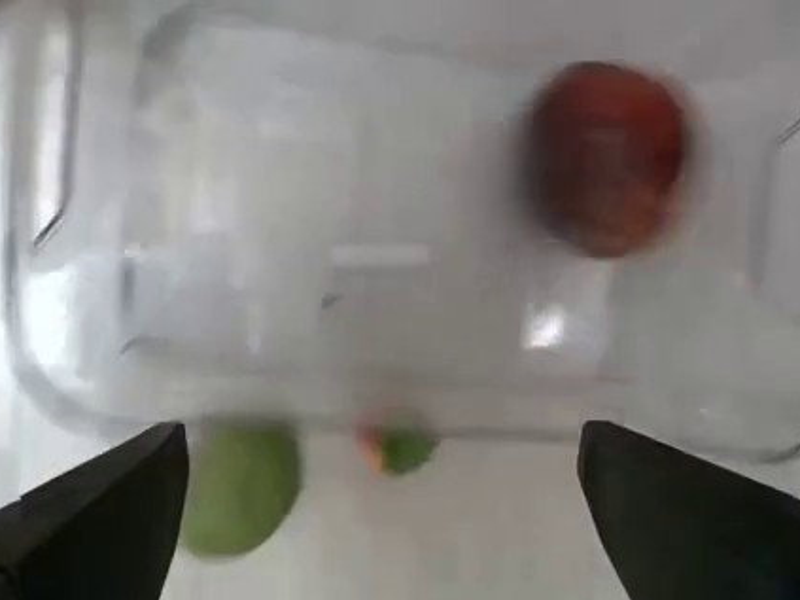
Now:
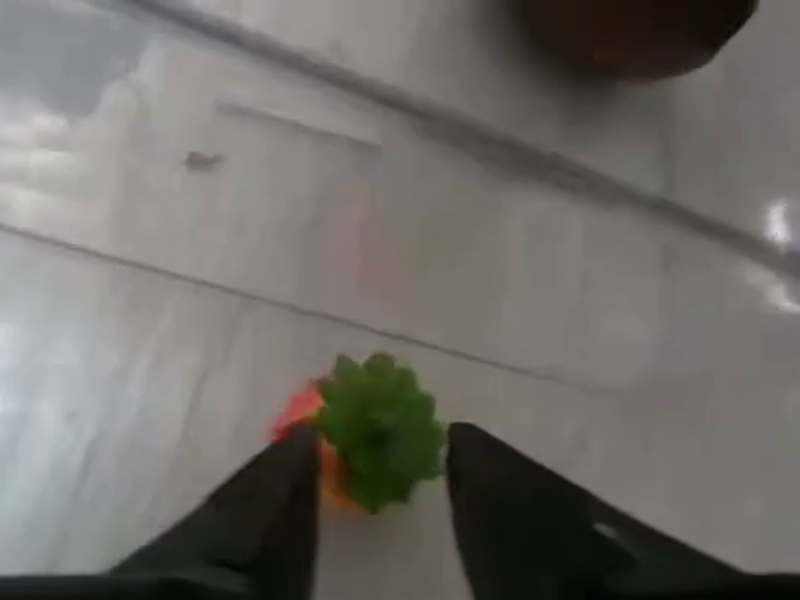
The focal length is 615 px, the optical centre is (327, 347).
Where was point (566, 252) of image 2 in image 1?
[565, 295]
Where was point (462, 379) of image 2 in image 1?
[497, 389]
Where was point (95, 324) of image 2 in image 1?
[304, 397]
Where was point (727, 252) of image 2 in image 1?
[686, 266]
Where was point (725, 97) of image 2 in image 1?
[704, 133]
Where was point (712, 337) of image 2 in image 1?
[666, 331]
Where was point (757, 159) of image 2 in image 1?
[724, 182]
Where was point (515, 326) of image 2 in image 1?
[529, 352]
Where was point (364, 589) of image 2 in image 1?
[447, 503]
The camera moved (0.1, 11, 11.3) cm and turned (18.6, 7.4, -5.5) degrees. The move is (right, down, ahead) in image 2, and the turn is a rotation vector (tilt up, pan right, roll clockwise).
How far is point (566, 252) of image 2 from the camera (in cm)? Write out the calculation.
In image 1: (565, 295)
Lens distortion: small
Corrected for the turn = (565, 295) rotated by (-18.6, -7.4, 5.5) degrees = (477, 515)
Parallax in y = 515 - 252 = 263 px
Pixels from centre = 515 - 347 = 168 px
Depth = (focal length * move down - pixels from centre * move ahead) / parallax = (615 * 11 - 168 * 11.3) / 263 = (6765 - 1898.4) / 263 = 4866.6 / 263 = 18.5 cm
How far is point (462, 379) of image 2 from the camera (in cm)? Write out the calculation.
In image 1: (497, 389)
Lens distortion: small
Corrected for the turn = (497, 389) rotated by (-18.6, -7.4, 5.5) degrees = (409, 611)
Parallax in y = 611 - 379 = 232 px
Pixels from centre = 611 - 347 = 264 px
Depth = (focal length * move down - pixels from centre * move ahead) / parallax = (615 * 11 - 264 * 11.3) / 232 = (6765 - 2983.2) / 232 = 3781.8 / 232 = 16.3 cm
